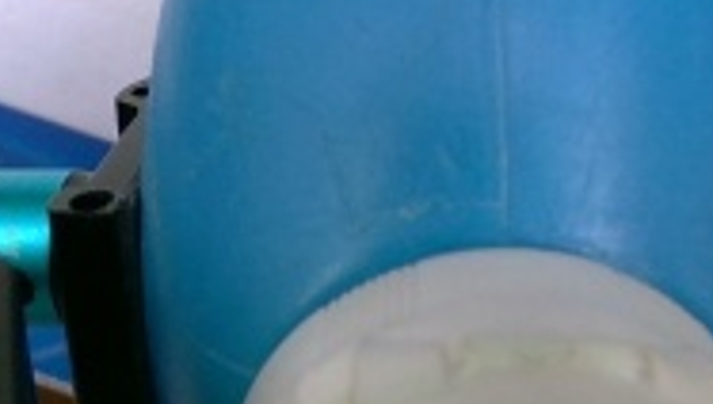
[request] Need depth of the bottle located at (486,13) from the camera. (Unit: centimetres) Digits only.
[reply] 7.3
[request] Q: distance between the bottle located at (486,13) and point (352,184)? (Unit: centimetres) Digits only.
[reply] 1.9
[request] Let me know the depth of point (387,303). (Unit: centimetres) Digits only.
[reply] 6.5
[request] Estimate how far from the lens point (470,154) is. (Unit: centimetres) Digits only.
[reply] 7.1
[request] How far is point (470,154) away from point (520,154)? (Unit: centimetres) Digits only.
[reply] 0.4
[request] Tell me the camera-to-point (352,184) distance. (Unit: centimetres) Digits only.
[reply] 7.3
